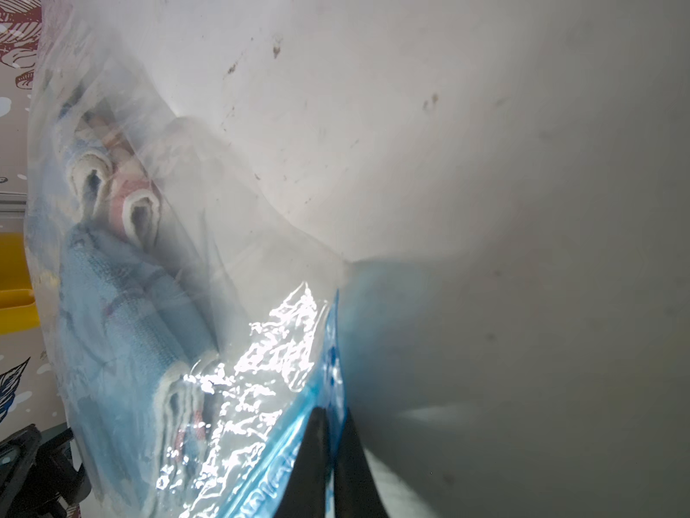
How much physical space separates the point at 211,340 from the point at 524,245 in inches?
4.83

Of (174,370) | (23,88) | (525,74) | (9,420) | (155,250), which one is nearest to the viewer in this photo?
(525,74)

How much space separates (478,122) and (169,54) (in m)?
0.16

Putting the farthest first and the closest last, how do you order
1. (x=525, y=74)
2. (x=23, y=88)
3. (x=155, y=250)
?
(x=23, y=88)
(x=155, y=250)
(x=525, y=74)

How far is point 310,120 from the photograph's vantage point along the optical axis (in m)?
0.09

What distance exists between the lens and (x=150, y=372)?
0.12 metres

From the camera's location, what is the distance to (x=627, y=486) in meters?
0.06

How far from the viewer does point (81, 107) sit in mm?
199

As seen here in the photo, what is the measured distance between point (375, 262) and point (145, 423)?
137 mm

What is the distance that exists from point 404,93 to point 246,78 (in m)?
0.07

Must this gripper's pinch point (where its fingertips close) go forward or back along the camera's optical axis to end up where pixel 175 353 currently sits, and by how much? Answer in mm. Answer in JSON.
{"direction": "forward", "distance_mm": 28}

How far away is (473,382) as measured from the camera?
74 millimetres

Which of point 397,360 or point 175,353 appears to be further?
point 175,353

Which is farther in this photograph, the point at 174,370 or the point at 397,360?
the point at 174,370

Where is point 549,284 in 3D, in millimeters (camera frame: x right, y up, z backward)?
(42, -5, -62)

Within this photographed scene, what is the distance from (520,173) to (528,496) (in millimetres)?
68

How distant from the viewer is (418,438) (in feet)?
0.28

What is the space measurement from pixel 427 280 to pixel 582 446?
1.71 inches

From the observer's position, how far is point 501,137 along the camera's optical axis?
0.210 ft

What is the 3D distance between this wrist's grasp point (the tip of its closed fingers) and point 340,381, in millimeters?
12

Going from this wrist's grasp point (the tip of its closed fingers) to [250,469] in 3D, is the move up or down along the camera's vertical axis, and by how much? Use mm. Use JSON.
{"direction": "down", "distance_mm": 31}

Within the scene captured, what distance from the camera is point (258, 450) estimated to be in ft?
0.38

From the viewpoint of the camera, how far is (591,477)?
2.44 inches

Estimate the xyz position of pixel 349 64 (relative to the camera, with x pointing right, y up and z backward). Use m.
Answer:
(0.001, 0.052, -0.083)

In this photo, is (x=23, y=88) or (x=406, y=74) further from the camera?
(x=23, y=88)

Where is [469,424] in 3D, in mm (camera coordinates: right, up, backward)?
(31, -39, -76)

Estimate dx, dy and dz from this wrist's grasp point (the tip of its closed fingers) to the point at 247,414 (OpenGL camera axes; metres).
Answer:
(-0.036, -0.010, -0.022)
